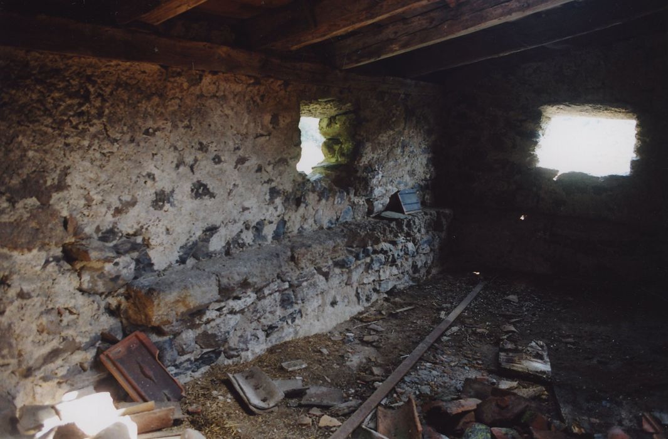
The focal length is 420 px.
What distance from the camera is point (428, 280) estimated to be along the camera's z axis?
15.9 feet

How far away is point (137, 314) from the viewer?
238 centimetres

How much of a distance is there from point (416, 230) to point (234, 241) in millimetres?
2266

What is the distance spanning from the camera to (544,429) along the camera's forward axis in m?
2.31

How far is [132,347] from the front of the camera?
2.35 m

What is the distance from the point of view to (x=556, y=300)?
4.38 m

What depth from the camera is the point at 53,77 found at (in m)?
2.06

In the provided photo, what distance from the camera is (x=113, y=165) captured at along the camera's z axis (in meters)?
2.31

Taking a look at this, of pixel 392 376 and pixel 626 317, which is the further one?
pixel 626 317

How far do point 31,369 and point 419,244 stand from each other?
3.62 meters

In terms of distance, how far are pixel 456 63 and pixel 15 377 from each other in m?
4.04

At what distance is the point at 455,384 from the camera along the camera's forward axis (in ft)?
9.43

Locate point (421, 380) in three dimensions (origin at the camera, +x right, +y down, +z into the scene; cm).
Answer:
(61, 112, 290)

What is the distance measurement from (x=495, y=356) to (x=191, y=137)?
2765 millimetres

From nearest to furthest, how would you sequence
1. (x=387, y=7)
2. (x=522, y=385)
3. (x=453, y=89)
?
(x=387, y=7), (x=522, y=385), (x=453, y=89)

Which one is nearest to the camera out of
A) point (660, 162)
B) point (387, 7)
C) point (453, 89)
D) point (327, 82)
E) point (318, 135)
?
point (387, 7)

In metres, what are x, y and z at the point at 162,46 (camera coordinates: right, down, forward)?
(-0.98, -0.99, 2.38)

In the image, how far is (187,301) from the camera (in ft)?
8.08

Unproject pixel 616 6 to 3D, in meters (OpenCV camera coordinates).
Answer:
(2.31, -1.74, 3.41)

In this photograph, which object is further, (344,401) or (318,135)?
(318,135)

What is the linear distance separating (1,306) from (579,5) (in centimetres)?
454

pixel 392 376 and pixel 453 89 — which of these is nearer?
pixel 392 376

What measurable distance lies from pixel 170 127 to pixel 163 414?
162 centimetres
